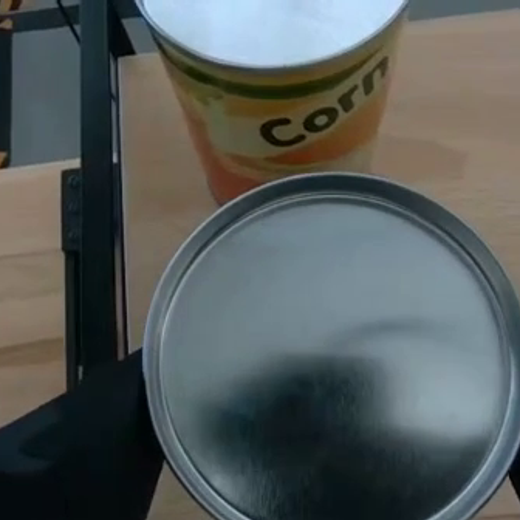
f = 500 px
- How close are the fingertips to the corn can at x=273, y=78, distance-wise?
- 63 millimeters.
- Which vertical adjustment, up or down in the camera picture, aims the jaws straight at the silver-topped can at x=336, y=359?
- Up.
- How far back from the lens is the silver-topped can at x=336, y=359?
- 83 millimeters.
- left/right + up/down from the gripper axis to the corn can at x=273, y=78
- 13 millimeters left, 60 millimeters up.
